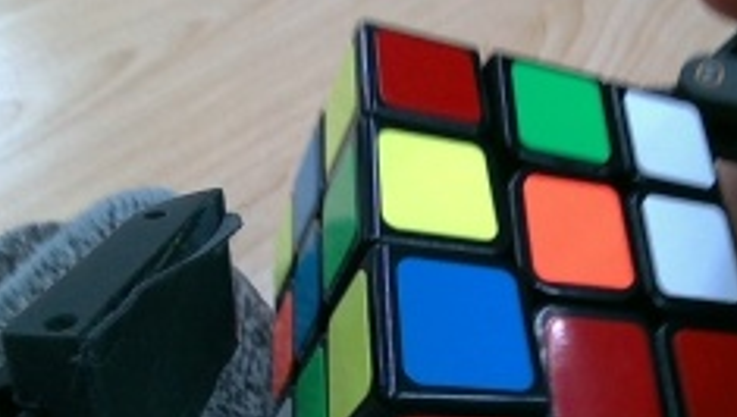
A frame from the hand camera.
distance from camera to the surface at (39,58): 0.29 m
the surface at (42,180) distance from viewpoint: 0.25 m
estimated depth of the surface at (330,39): 0.32 m
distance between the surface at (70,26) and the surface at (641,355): 0.29 m
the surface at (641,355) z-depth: 0.09 m
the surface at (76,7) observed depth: 0.32 m
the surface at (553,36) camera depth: 0.35 m
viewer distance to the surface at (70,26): 0.31 m
